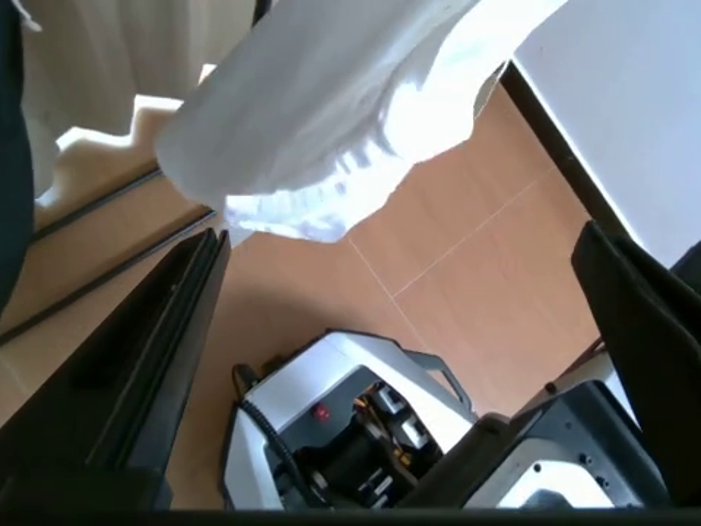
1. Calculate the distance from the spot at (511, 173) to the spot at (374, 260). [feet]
2.1 feet
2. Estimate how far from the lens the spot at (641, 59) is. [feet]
4.4 feet
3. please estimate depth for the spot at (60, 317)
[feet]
3.7 feet
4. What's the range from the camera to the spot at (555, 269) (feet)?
5.4 feet
